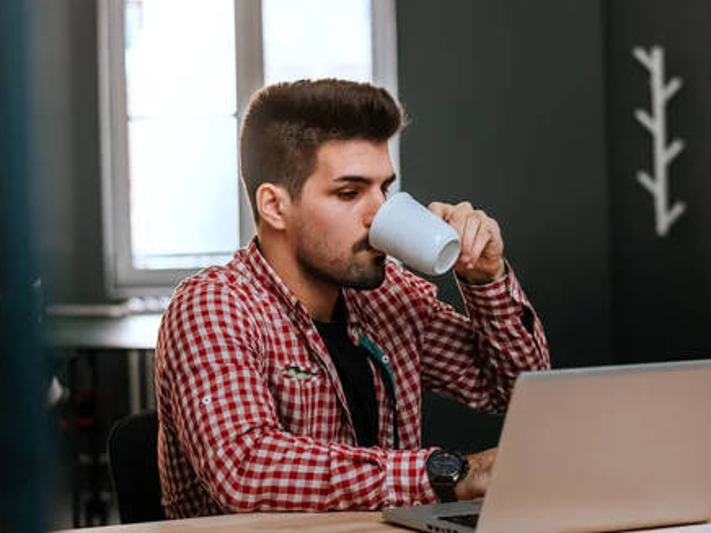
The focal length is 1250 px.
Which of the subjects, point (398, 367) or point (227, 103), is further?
point (227, 103)

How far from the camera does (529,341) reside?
6.55 feet

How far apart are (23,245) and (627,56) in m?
3.59

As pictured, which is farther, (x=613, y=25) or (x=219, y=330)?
(x=613, y=25)

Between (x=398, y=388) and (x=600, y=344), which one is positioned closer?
(x=398, y=388)

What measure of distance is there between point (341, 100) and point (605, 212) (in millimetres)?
2067

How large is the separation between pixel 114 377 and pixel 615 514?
2354mm

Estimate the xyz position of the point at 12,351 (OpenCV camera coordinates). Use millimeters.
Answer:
(-74, 18, 269)

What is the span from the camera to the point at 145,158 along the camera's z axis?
3.77 meters

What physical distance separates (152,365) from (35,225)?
3.30 meters

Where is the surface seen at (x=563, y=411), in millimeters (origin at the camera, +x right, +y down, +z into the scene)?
(175, 122, 1051)

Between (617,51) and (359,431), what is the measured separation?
2.22 metres

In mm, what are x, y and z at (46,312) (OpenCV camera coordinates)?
(-66, 10, 265)

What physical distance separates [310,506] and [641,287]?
2.62m

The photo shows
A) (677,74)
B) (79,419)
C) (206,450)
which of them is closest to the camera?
(79,419)

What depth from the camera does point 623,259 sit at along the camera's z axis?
3773 mm

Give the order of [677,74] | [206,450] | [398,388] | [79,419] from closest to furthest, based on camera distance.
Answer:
[79,419]
[206,450]
[398,388]
[677,74]

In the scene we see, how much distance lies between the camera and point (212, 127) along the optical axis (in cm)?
379

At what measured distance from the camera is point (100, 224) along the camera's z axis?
0.89ft

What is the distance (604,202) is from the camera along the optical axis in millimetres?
3760

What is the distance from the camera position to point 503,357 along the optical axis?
201 cm

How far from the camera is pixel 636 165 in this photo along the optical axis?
3.69 meters

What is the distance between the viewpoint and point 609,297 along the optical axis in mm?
3807
